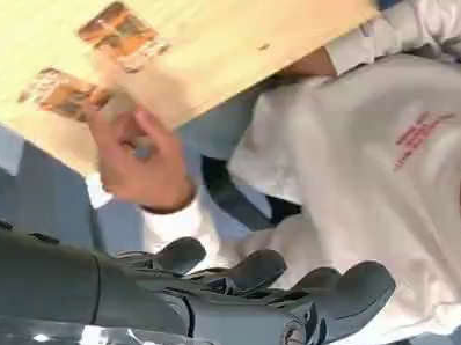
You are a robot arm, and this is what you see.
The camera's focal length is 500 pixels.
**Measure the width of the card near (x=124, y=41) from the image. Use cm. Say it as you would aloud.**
five centimetres

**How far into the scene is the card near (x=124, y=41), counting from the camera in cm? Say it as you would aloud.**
fifty centimetres

